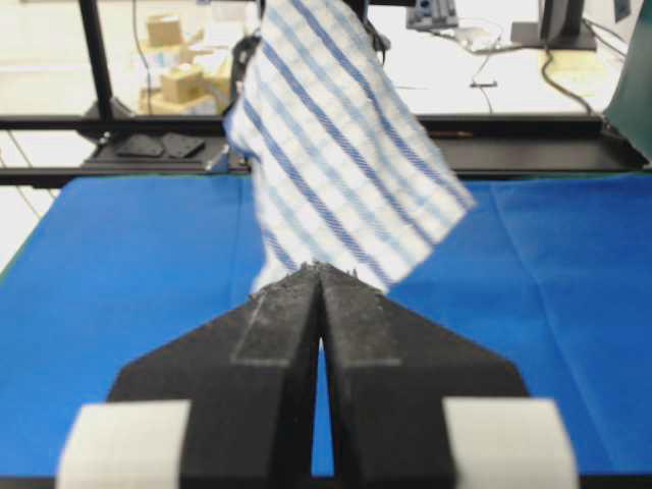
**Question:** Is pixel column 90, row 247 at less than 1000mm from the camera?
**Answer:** Yep

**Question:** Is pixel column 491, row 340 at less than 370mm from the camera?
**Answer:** Nope

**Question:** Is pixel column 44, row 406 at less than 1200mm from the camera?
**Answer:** Yep

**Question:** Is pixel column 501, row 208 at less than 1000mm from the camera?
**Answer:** Yep

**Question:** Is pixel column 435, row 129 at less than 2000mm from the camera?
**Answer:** Yep

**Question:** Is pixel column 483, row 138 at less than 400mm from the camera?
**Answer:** Nope

